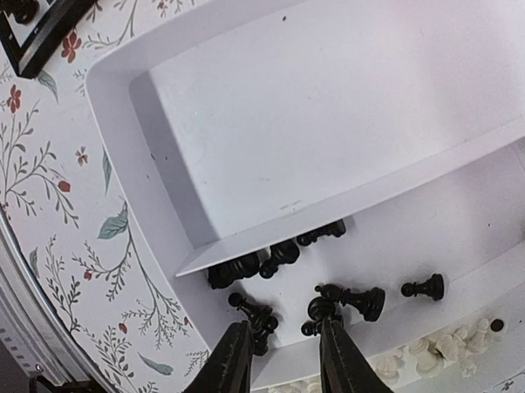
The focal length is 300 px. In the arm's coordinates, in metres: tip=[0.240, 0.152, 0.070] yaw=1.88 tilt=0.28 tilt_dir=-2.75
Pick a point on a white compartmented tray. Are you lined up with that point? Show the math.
White compartmented tray: at (295, 103)
Where the gripper would land: (285, 268)
Gap right in the picture: about 0.007 m
Gap up in the picture: about 0.082 m
Picture right, in the arm's axes = (cos(yaw), sin(yaw)) = (cos(1.88), sin(1.88)) = (-0.304, 0.953)
Picture up, in the arm's axes = (-sin(yaw), cos(yaw)) = (-0.953, -0.304)
Move = gap right * picture right + gap up * picture up = 0.007 * (-0.304, 0.953) + 0.082 * (-0.953, -0.304) = (-0.080, -0.018) m
Goal = tip + move = (0.240, 0.152) + (-0.080, -0.018) = (0.160, 0.134) m
Length of the move = sqrt((-0.080)^2 + (-0.018)^2) = 0.082 m
Lined up (within 0.02 m)? 0.082 >= 0.02, so no
